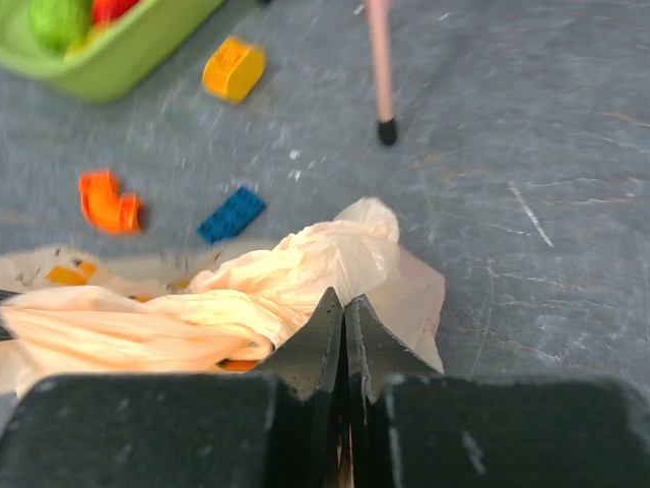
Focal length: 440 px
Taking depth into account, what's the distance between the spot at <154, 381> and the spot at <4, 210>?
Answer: 55.3 cm.
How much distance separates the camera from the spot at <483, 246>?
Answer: 37.5 cm.
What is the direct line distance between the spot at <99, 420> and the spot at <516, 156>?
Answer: 42.9 cm.
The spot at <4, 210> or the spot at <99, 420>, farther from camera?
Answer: The spot at <4, 210>.
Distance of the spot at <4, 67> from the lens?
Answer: 56.5 cm.
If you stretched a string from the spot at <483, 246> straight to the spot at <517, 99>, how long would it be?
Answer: 16.3 cm.
